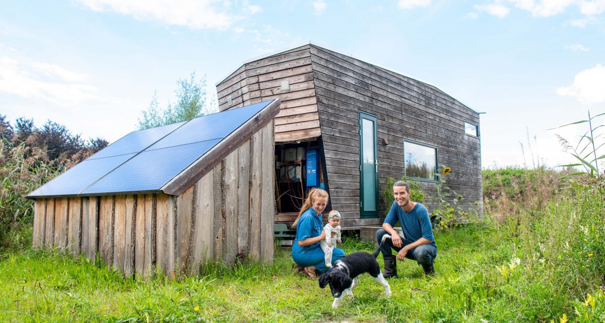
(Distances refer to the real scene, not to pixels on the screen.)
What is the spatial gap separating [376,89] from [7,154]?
759cm

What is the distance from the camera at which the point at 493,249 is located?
603 cm

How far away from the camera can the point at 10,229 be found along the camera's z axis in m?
6.32

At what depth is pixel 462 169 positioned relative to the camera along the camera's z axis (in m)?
12.2

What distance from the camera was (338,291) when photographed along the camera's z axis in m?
3.22

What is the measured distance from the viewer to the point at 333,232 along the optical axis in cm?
441

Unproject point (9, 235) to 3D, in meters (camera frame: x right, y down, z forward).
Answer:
(-4.34, 1.10, 6.13)

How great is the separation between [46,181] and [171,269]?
16.4 ft

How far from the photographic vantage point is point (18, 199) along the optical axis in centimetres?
671

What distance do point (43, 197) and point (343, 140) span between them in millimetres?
5096

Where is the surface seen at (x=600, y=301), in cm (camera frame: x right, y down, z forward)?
(178, 83, 247)

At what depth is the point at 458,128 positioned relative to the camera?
481 inches

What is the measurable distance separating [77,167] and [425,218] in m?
5.35

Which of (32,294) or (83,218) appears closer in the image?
(32,294)

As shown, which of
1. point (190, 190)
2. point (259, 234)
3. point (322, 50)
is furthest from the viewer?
point (322, 50)

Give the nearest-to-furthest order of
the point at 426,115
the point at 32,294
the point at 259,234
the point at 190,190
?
the point at 32,294 → the point at 190,190 → the point at 259,234 → the point at 426,115

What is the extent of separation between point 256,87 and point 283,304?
5.89 metres

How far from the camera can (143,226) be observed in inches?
168

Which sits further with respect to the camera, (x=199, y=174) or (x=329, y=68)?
(x=329, y=68)

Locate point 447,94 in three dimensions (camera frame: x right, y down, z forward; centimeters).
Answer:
(415, -193, 1183)

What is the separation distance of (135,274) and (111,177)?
1.33 meters

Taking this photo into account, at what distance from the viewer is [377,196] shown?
893cm
